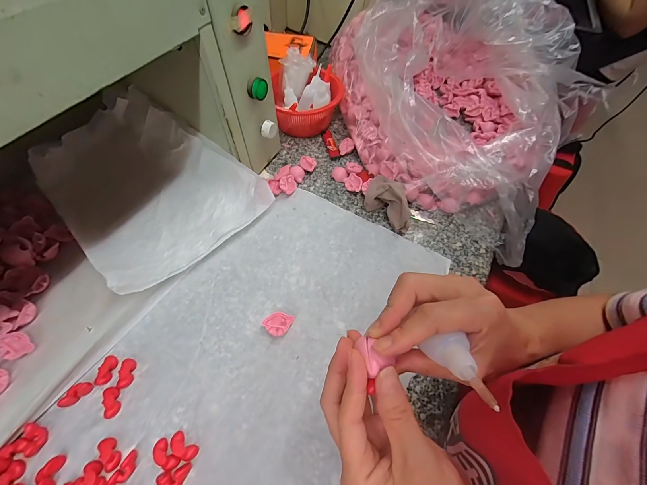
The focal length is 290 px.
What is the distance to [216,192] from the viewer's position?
17.80 inches

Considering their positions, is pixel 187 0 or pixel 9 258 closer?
pixel 187 0

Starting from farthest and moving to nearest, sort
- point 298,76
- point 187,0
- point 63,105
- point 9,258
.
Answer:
point 298,76
point 9,258
point 187,0
point 63,105

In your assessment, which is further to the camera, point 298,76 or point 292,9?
point 292,9

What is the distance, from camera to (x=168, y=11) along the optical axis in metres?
0.26

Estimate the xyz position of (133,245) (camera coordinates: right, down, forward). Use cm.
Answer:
(-26.1, 0.5, 40.3)

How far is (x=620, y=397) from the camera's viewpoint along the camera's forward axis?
18.2 cm

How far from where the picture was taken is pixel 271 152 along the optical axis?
1.685 ft

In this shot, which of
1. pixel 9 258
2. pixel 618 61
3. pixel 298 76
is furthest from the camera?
pixel 618 61

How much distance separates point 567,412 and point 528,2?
67.9cm

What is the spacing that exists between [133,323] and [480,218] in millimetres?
527

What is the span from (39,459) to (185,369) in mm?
153

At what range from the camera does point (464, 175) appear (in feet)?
1.42

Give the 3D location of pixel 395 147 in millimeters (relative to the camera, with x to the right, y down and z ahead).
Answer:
(117, -154, 475)

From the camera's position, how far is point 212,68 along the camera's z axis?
0.33 metres

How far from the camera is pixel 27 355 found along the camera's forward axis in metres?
0.32

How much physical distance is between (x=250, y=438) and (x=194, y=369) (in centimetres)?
10.0

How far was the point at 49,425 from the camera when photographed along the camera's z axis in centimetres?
31.4

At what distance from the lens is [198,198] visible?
0.45 meters

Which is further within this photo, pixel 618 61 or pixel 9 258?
pixel 618 61

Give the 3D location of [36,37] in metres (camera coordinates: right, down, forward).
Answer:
(-0.189, -0.136, 0.194)

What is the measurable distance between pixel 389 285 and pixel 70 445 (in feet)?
1.31

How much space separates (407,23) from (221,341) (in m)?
0.65
